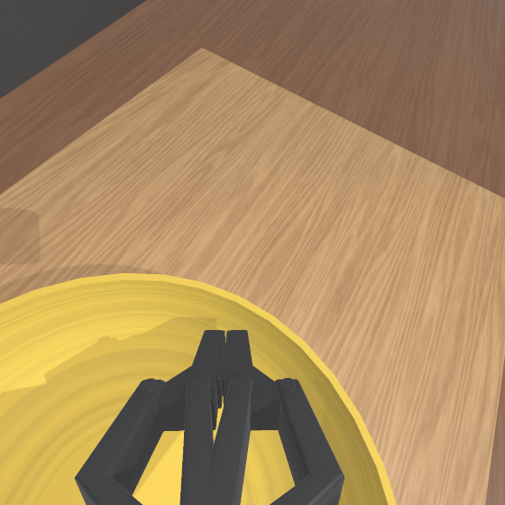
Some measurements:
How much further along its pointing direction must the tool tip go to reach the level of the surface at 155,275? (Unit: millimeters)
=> 18
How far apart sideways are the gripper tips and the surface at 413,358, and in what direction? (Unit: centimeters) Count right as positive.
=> 10.7
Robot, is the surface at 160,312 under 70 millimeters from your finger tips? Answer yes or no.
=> yes
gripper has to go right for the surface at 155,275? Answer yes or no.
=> no
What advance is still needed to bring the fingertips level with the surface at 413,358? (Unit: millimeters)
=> 41
